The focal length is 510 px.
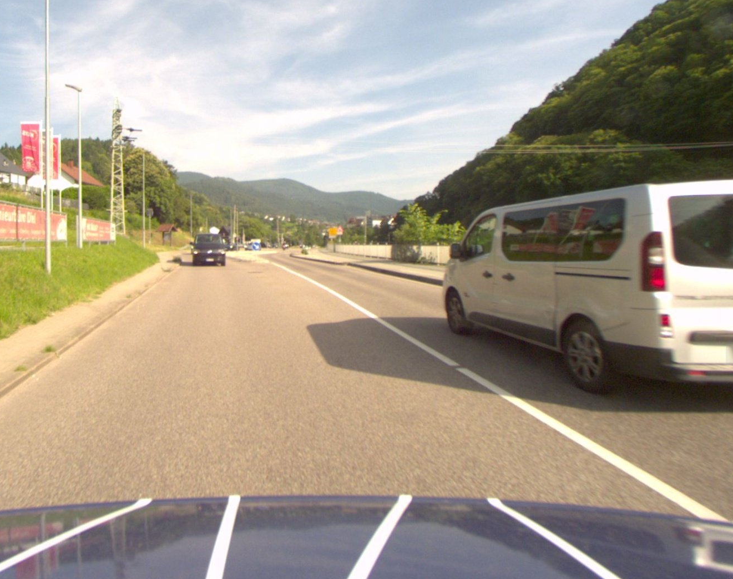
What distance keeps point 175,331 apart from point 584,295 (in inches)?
251

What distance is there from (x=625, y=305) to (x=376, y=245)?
33.9m

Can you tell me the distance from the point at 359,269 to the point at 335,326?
60.9 feet

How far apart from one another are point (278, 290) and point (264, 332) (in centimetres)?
717

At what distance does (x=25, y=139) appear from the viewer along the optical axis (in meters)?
26.9

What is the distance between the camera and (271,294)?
14668 mm

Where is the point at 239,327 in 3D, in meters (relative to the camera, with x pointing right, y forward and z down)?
(-2.44, 9.35, 0.74)

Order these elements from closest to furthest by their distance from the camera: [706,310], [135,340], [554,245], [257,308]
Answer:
1. [706,310]
2. [554,245]
3. [135,340]
4. [257,308]

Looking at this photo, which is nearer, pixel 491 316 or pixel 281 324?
pixel 491 316

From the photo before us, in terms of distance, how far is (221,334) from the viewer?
8479 mm

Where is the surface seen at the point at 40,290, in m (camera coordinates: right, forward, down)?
(-7.05, 9.63, 0.10)

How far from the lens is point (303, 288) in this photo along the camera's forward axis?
16401 millimetres

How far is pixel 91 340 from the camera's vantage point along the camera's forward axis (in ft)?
25.0

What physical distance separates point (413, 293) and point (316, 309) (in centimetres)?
451

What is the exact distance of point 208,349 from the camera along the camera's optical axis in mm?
7538

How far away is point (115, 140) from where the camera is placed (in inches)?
1617

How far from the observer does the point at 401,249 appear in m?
32.6

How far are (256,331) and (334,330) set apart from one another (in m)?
1.41

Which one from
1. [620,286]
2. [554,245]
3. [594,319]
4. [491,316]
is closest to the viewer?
[620,286]

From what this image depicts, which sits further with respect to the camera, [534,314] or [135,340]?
[135,340]

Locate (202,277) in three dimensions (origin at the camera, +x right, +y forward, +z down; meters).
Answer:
(-6.99, 20.36, -0.45)

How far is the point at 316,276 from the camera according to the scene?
21888 mm

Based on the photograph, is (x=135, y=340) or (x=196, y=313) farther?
(x=196, y=313)
